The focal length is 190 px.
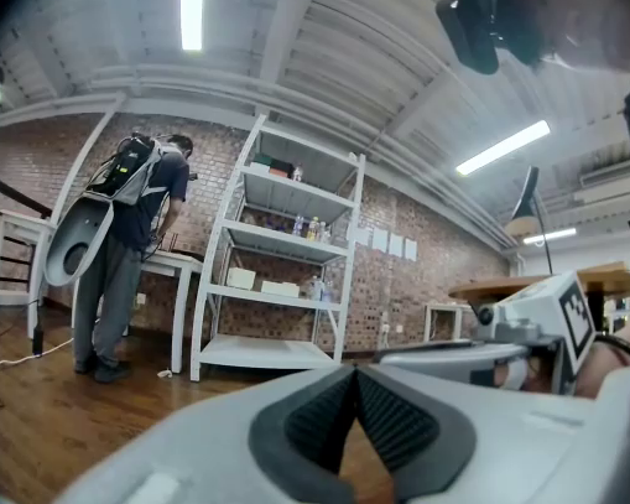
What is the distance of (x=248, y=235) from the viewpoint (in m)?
1.426

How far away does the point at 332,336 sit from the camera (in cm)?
174.7

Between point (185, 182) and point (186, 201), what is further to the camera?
point (186, 201)

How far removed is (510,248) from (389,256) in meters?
3.668

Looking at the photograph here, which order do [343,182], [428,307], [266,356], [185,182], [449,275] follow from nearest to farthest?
[185,182]
[266,356]
[343,182]
[428,307]
[449,275]

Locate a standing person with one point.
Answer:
(129, 250)

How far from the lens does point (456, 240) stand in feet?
8.500

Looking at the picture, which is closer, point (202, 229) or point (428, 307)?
point (202, 229)

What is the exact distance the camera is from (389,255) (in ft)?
6.990

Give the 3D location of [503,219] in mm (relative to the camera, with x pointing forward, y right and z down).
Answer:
(2634, 3678, -773)

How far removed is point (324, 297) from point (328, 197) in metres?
0.742

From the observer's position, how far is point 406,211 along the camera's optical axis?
2.357m

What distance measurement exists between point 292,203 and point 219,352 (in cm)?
126.2

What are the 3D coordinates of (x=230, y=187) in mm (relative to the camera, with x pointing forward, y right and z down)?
(1200, -559, -430)

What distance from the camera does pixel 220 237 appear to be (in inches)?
64.80

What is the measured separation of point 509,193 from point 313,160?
130.52 inches

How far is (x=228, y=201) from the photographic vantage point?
46.65 inches

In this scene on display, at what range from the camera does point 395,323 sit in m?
1.971
